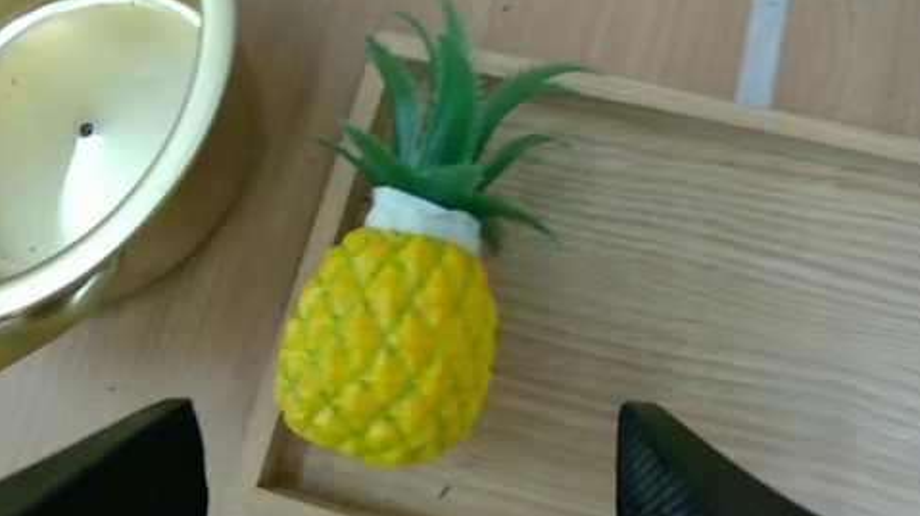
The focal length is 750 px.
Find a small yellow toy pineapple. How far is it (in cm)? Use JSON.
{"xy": [387, 351], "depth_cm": 18.3}
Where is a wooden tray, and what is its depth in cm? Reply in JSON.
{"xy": [865, 311], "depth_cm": 23.1}
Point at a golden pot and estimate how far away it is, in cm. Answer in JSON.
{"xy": [62, 144], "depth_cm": 27.8}
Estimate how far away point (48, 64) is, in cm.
28.5
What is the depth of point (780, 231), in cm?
23.9
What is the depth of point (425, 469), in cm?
23.1
